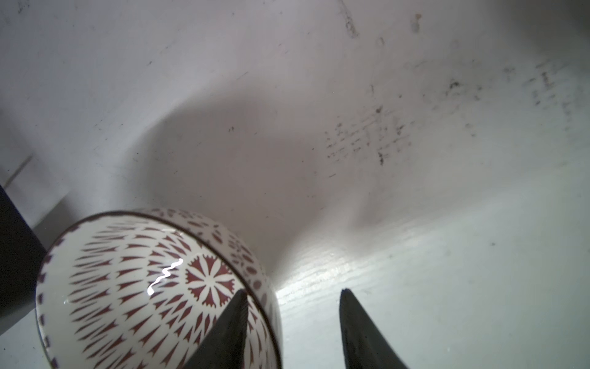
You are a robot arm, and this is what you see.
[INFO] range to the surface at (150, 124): 130 millimetres.
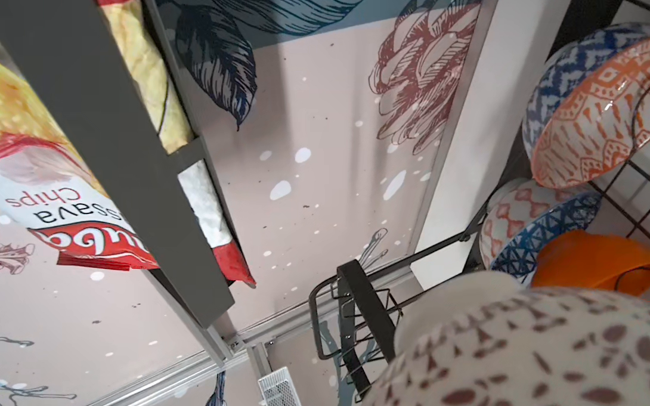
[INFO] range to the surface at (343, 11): 414 millimetres.
